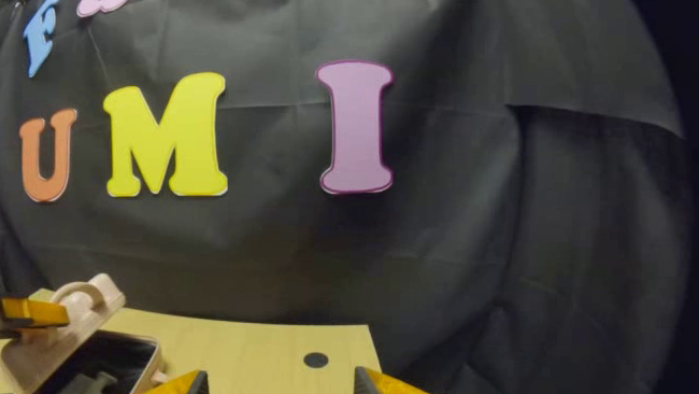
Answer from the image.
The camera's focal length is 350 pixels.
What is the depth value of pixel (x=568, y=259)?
Measured from the camera, pixel (x=568, y=259) is 29.9 in away.
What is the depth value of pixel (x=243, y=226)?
Measured from the camera, pixel (x=243, y=226) is 30.4 in away.
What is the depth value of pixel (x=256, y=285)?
Measured from the camera, pixel (x=256, y=285) is 31.9 in away.
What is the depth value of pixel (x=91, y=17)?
Measured from the camera, pixel (x=91, y=17) is 27.5 in away.
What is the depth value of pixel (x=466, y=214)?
Measured from the camera, pixel (x=466, y=214) is 33.6 in away.
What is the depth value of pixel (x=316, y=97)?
Measured from the camera, pixel (x=316, y=97) is 29.7 in away.
